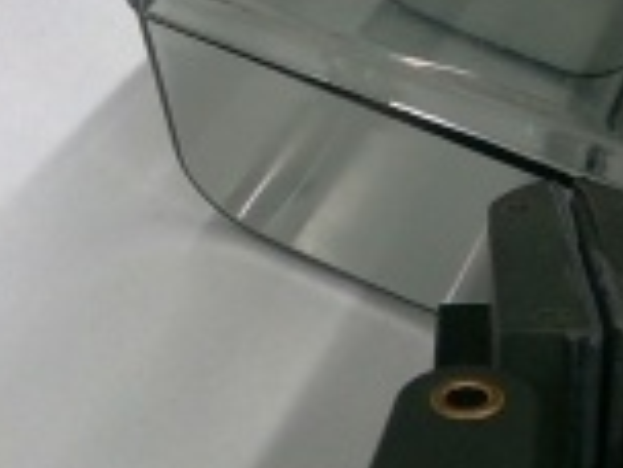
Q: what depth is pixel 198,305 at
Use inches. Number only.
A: 5.7
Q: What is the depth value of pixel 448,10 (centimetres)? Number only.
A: 17.9
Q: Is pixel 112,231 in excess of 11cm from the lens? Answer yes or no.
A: yes
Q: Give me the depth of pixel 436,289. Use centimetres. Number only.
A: 13.4
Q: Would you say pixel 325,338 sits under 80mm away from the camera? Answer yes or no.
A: no
